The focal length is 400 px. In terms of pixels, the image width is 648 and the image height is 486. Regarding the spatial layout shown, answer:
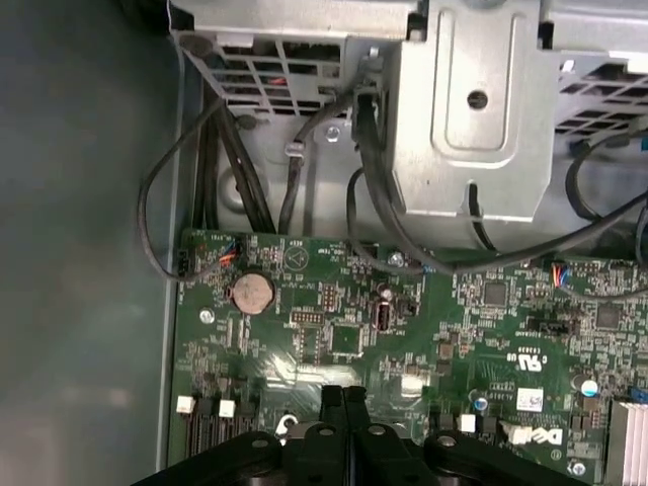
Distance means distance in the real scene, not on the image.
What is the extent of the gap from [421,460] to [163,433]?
15.7 cm

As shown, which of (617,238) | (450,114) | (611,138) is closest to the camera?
(450,114)

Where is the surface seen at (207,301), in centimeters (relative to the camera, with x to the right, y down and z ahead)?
(-5.9, 2.8, 20.7)

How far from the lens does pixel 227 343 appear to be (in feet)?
0.68

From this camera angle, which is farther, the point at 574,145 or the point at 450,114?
the point at 574,145

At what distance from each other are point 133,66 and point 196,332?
4.96 inches

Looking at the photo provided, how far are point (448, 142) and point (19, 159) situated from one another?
116 mm

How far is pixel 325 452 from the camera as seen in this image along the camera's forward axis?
100mm

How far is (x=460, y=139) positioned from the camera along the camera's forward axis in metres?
0.12

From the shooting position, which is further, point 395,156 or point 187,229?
point 187,229

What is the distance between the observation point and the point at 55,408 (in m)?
0.12

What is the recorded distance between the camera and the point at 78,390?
132mm

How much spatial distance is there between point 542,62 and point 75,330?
0.17m

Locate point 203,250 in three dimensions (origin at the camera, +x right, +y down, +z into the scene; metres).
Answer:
(-0.061, 0.002, 0.206)

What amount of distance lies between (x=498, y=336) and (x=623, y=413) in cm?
6.9

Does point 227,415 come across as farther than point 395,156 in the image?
Yes

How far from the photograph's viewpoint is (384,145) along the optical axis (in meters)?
0.13

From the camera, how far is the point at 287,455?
10.4 cm

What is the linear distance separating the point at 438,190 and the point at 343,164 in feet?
0.34

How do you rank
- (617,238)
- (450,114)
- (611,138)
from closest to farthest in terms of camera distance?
(450,114), (611,138), (617,238)

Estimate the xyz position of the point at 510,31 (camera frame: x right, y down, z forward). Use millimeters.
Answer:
(57, -65, 121)

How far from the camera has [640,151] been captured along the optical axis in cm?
21.4

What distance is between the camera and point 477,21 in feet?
0.40
